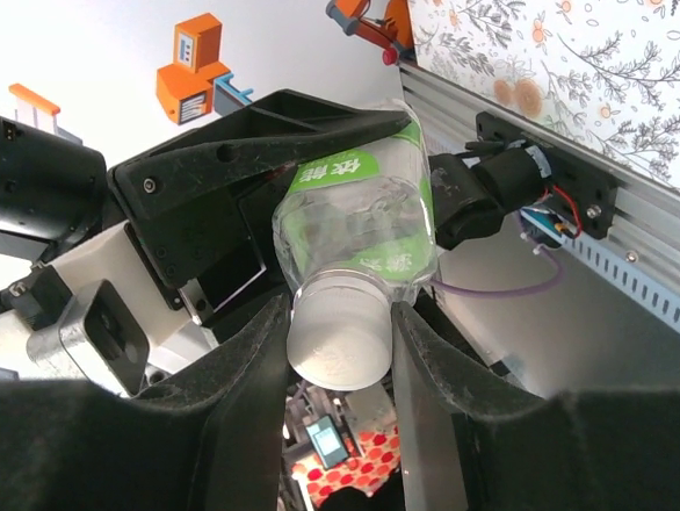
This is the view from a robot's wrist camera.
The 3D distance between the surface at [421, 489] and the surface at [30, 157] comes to 24 cm.
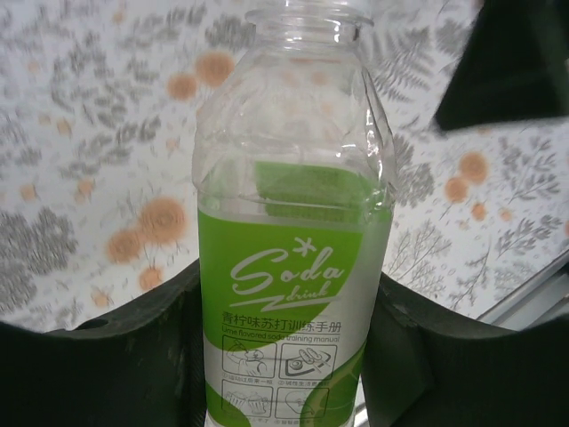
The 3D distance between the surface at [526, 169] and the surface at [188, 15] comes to 45 cm.
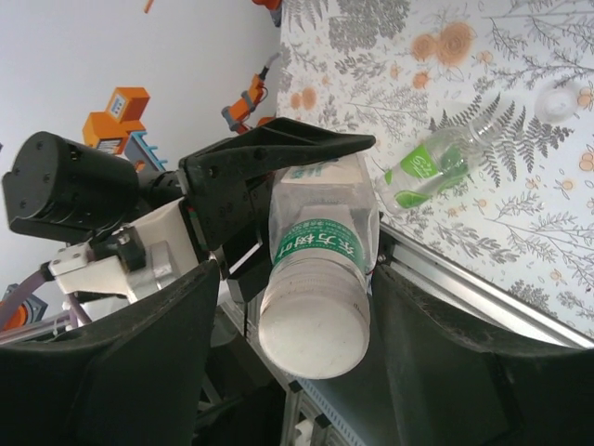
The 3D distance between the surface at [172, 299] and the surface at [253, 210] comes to 17 cm.
